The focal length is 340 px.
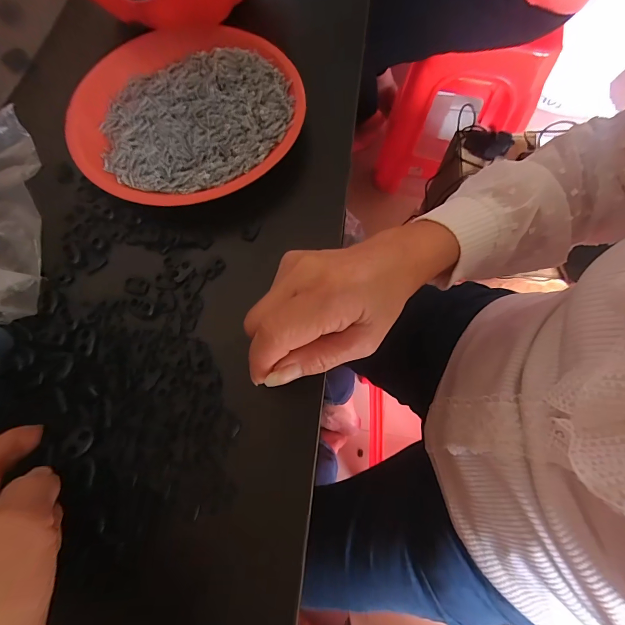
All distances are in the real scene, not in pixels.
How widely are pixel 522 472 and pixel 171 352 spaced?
0.275 meters

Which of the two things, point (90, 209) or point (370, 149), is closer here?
point (90, 209)

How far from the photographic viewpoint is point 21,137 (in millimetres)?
283

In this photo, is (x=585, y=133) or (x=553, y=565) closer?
(x=553, y=565)

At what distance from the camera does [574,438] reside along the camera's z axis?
0.633ft

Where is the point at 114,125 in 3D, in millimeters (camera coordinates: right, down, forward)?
(-174, -163, 300)

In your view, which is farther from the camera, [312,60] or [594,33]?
[594,33]

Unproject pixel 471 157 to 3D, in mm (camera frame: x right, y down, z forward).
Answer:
(291, -285, 630)

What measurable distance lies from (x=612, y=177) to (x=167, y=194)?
0.338m

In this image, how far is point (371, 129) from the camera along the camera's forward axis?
1158 millimetres

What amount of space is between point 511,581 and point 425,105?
3.291 ft

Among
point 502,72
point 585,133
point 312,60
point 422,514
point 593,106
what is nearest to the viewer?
point 585,133

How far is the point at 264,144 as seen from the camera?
0.278 meters

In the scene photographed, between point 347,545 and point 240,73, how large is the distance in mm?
490

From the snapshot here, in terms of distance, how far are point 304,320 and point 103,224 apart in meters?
0.208

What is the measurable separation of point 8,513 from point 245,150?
26.7cm

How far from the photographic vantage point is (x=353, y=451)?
931 millimetres

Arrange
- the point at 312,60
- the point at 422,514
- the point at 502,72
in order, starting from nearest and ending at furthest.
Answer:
the point at 422,514
the point at 312,60
the point at 502,72

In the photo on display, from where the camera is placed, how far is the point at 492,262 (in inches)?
11.11

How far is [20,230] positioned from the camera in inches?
10.60

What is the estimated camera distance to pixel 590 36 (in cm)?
102.3

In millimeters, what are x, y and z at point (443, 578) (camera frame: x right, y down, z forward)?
(131, 267, 344)

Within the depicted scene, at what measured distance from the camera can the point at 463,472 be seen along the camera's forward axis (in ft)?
0.997
